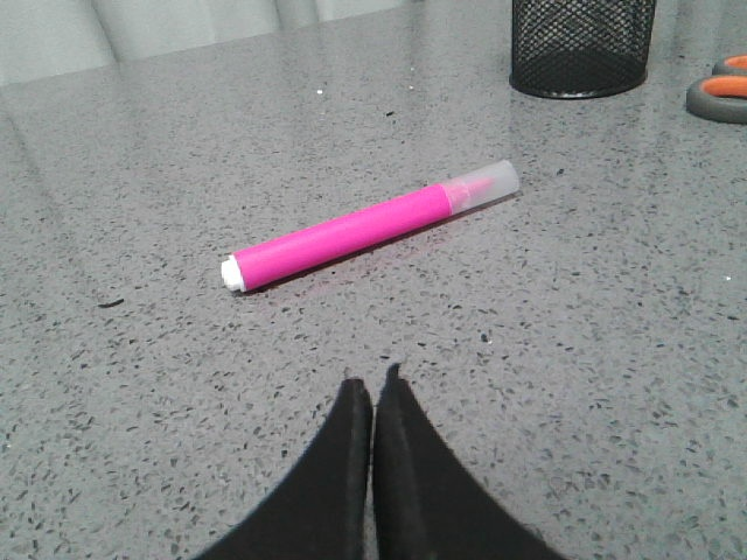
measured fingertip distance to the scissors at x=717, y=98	273 millimetres
